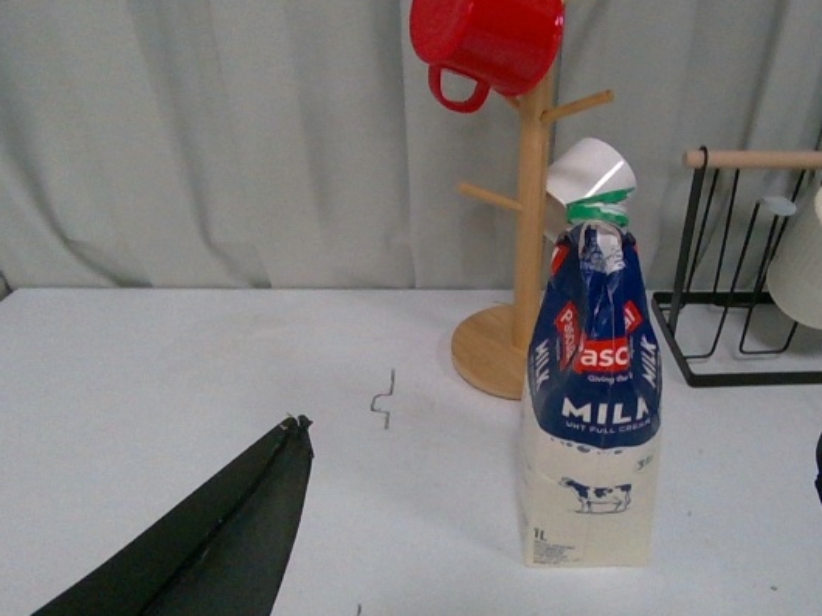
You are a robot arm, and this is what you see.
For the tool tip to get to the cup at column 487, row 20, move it one inch left, one inch up and twelve inches forward.
